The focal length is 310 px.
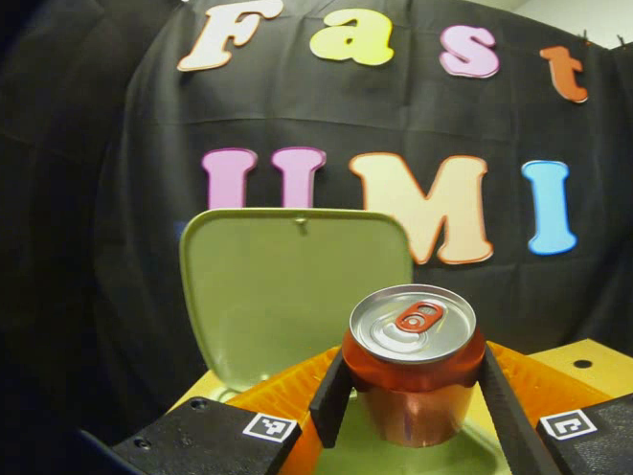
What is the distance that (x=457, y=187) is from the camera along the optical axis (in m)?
0.639

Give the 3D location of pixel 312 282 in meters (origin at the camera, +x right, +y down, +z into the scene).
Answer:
(-0.004, 0.038, 0.224)

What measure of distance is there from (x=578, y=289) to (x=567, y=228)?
0.220 metres

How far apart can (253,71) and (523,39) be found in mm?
811

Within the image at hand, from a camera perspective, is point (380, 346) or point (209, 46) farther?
point (209, 46)

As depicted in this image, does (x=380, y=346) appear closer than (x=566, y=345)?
Yes

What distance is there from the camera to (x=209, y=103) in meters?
0.660

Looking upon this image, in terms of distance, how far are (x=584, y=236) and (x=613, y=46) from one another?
0.967 m

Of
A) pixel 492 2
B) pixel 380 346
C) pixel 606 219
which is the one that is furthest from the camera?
pixel 492 2

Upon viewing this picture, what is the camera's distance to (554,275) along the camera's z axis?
0.630 meters

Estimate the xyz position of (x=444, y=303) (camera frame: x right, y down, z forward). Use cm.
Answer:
(5.5, 3.4, 12.5)

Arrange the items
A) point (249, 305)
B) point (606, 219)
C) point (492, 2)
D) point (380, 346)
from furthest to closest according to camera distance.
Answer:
point (492, 2)
point (606, 219)
point (249, 305)
point (380, 346)

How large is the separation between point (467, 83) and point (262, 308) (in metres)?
0.784

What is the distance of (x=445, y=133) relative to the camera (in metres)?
0.639

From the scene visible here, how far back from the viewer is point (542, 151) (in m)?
0.618

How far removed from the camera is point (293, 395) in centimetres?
10.1

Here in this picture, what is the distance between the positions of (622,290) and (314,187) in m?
1.007

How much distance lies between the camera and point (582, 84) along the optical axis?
565 millimetres

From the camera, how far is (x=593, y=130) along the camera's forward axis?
576mm

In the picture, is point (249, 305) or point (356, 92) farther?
point (356, 92)

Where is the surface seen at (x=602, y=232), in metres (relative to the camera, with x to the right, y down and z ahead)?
(0.803, 0.004, 0.594)

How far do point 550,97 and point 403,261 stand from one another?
0.836 meters

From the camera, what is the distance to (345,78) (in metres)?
0.641
